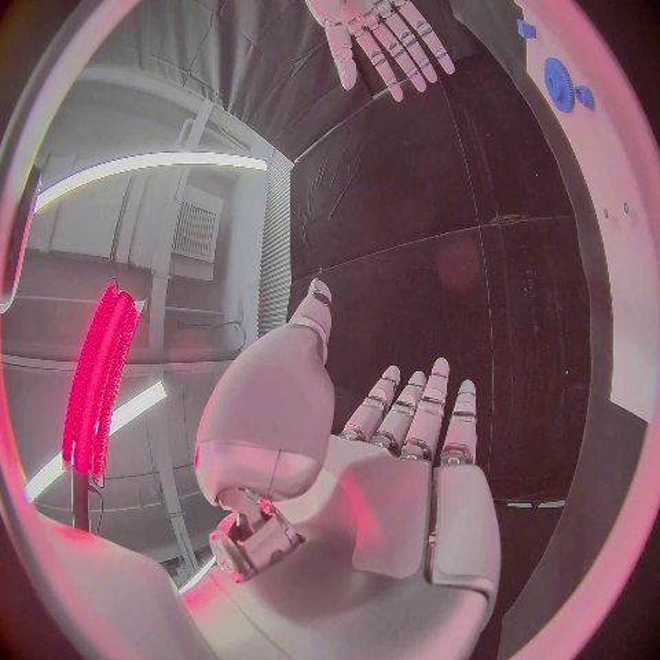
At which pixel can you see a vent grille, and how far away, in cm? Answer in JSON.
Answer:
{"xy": [197, 227], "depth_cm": 161.3}

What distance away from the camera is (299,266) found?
3.597 ft

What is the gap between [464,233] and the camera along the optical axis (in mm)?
516

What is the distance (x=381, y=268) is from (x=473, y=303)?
36.7 centimetres

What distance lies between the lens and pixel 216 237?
179.0cm

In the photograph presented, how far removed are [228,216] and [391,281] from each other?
2.083 m

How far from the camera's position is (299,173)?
1138 mm

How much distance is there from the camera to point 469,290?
1.668ft

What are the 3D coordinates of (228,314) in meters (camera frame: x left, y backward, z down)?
(1.084, -1.757, -0.153)

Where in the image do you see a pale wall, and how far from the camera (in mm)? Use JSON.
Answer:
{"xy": [179, 205], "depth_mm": 1315}

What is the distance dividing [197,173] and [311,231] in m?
1.840

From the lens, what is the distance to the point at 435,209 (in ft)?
1.919

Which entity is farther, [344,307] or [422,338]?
[344,307]

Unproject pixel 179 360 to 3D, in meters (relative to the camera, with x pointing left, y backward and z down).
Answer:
(1.463, -1.409, 0.218)

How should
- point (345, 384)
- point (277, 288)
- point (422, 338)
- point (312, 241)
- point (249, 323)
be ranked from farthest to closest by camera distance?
point (249, 323) > point (277, 288) > point (312, 241) > point (345, 384) > point (422, 338)

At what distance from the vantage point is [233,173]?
73.85 inches

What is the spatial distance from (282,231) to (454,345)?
122.9 cm

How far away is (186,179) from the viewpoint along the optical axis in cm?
132.9

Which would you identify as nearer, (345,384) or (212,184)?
(345,384)
